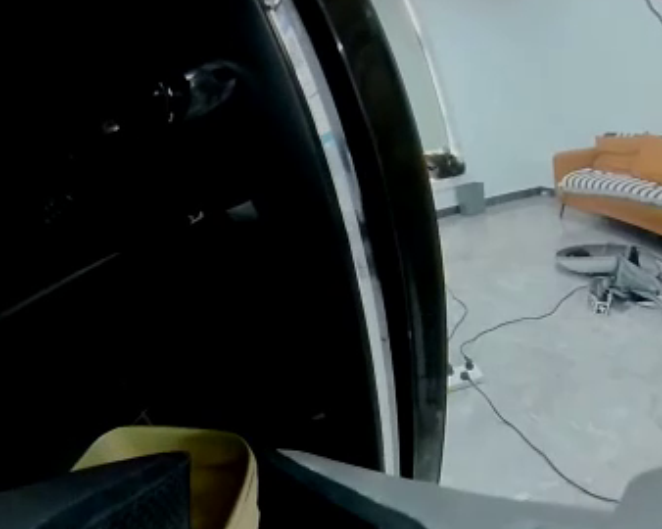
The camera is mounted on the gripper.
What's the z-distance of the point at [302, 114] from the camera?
18.0 centimeters
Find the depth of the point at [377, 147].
19.9 centimeters
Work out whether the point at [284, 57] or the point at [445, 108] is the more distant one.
the point at [445, 108]
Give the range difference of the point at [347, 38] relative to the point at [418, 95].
-291.4 centimeters
